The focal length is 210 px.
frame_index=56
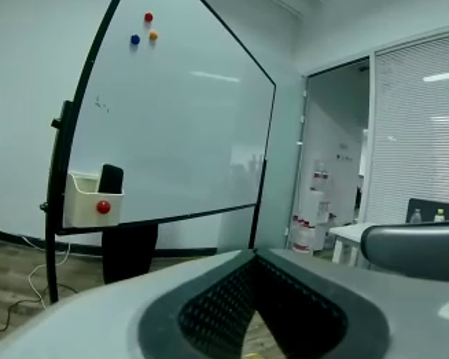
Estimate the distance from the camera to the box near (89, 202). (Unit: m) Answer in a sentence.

The image puts the box near (89, 202) at a depth of 0.43 meters.

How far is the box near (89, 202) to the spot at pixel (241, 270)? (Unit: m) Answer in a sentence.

The straight-line distance between the box near (89, 202) and the spot at pixel (241, 270) is 0.46 meters.

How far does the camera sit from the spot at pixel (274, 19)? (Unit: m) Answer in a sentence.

From the viewpoint of this photo, the spot at pixel (274, 19) is 2.22 meters away.

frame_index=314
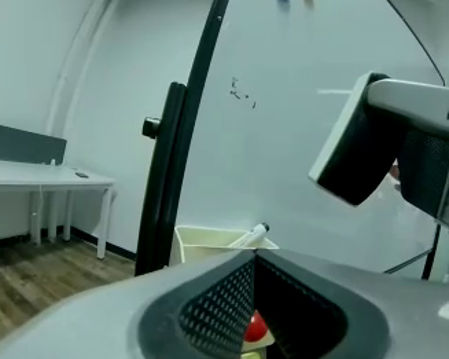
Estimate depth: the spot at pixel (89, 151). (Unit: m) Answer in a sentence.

Measured from the camera, the spot at pixel (89, 151) is 1.87 meters away.

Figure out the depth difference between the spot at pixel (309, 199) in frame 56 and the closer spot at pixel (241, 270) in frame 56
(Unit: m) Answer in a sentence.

The additional distance from the camera to the spot at pixel (309, 199) in frame 56, beyond the spot at pixel (241, 270) in frame 56, is 2.52 meters.

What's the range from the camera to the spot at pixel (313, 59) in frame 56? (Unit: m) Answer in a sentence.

The spot at pixel (313, 59) in frame 56 lies at roughly 2.18 meters from the camera.

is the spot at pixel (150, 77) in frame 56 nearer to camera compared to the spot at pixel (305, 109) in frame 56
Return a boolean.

true

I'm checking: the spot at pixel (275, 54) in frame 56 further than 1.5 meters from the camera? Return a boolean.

true

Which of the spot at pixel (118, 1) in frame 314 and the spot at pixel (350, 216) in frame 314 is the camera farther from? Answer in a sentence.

Between the spot at pixel (118, 1) in frame 314 and the spot at pixel (350, 216) in frame 314, the one lying at greater depth is the spot at pixel (118, 1) in frame 314.

